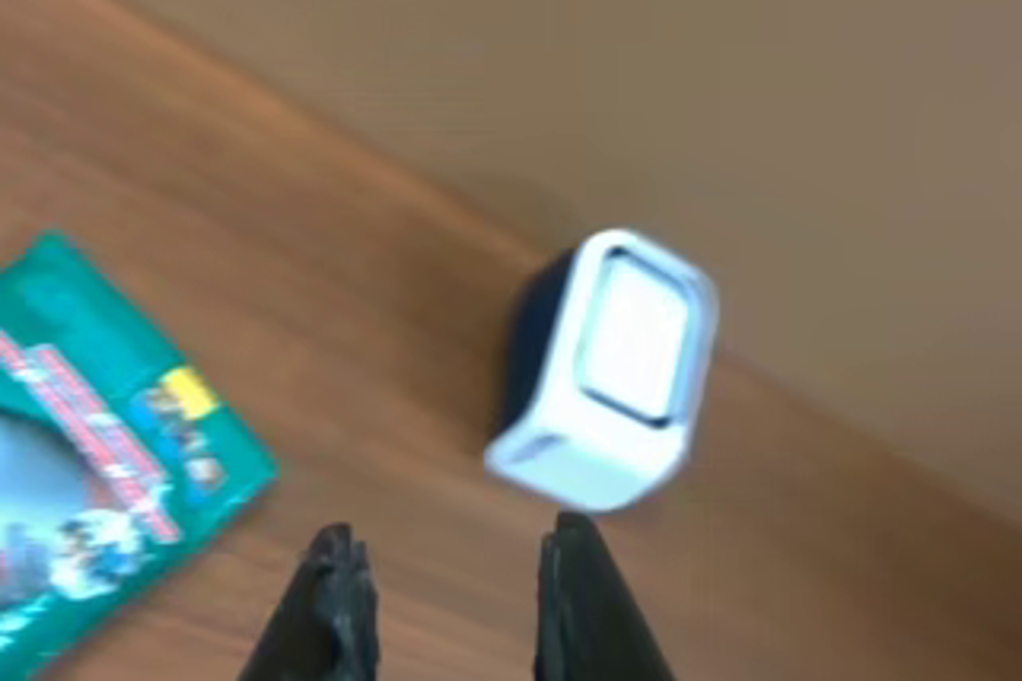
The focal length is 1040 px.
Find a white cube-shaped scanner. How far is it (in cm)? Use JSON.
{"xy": [616, 322], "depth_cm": 52.2}
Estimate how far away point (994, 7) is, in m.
0.46
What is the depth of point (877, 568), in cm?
66.9
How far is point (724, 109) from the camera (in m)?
0.53
